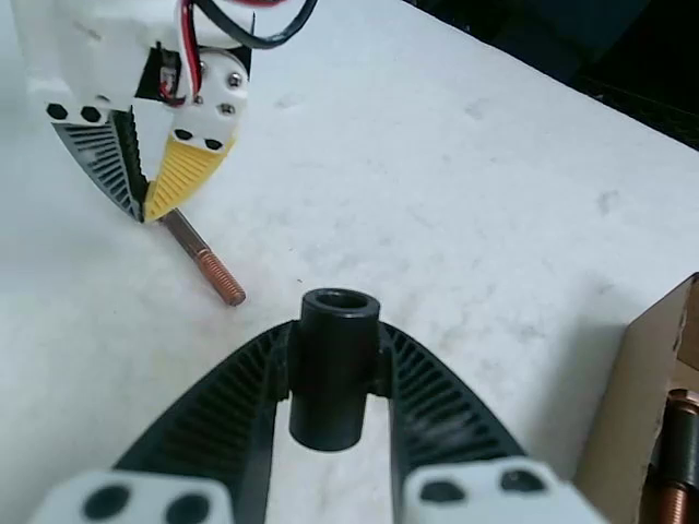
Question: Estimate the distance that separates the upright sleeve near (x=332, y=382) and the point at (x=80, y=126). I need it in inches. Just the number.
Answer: 5.1

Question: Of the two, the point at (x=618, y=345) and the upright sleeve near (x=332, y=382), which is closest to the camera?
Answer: upright sleeve near (x=332, y=382)

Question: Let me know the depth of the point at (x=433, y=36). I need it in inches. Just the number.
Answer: 17.2

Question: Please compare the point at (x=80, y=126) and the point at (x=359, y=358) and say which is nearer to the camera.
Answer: point at (x=359, y=358)

